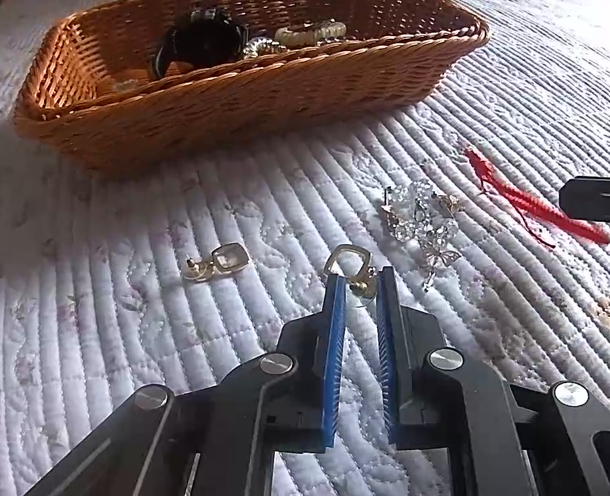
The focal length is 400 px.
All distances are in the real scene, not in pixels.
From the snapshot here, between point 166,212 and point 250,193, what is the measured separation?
0.147ft

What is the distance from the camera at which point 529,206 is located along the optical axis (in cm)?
19.3

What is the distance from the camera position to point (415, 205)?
7.79 inches

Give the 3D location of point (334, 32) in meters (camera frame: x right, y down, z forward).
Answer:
(0.018, -0.151, 0.256)

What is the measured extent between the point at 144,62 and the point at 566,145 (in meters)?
0.329

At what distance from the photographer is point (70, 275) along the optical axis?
0.564ft

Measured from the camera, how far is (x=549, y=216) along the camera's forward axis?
187 millimetres

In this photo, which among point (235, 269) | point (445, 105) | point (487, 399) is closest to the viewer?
point (487, 399)

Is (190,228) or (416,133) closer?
(190,228)

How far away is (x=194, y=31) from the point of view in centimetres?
22.2

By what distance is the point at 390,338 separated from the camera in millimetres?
91

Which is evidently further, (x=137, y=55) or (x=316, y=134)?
(x=137, y=55)

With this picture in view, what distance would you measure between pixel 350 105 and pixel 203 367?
0.565ft

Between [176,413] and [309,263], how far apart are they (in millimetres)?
109

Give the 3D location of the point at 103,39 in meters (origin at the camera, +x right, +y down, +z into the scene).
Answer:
(-0.169, -0.157, 0.264)

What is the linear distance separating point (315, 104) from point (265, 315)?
0.125m

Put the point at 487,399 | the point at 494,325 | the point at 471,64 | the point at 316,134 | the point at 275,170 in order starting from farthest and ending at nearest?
the point at 471,64 > the point at 316,134 > the point at 275,170 > the point at 494,325 > the point at 487,399

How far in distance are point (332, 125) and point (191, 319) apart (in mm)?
149

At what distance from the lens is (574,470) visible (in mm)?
49

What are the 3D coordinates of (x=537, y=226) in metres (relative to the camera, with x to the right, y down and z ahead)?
(0.121, -0.008, 0.187)

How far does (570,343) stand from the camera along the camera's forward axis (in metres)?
0.142

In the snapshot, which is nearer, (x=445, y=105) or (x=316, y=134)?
(x=316, y=134)

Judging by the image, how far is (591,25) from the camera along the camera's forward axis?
1.485ft
